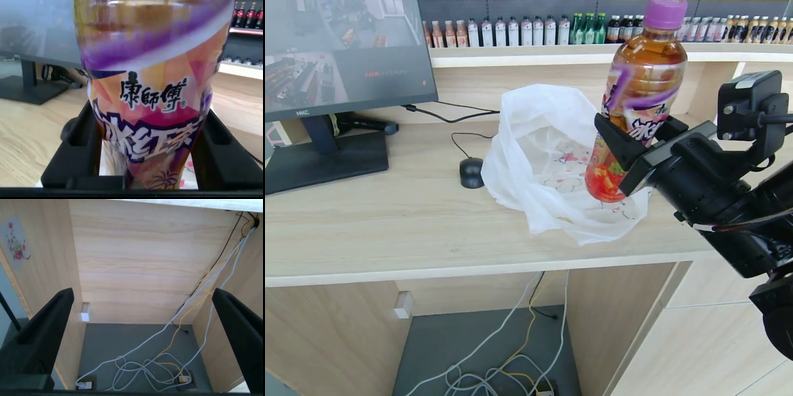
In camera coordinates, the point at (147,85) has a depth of 0.064 m.
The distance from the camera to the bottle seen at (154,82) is 0.064 m.
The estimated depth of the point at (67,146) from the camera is 0.080 m.
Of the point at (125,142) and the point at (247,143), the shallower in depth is the point at (125,142).
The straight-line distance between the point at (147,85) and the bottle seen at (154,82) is 0.003 m.
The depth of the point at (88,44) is 0.065 m.
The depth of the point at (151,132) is 0.076 m.
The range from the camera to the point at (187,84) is 0.066 m.
